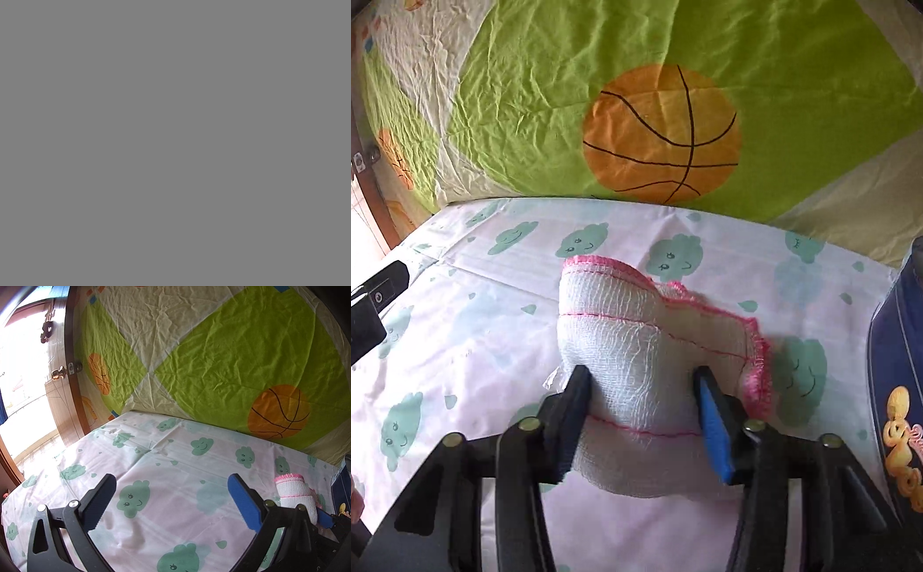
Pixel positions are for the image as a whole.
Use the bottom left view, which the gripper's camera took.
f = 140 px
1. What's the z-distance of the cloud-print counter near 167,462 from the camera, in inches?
Estimated at 9.4 inches.
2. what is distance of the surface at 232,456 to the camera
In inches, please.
I'd say 9.7 inches.
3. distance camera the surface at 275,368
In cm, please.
Maybe 16.4 centimetres.
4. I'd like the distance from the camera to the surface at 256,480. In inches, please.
7.4 inches, roughly.
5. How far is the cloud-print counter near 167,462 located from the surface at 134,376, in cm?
My estimate is 25.3 centimetres.
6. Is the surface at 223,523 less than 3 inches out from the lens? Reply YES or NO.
NO
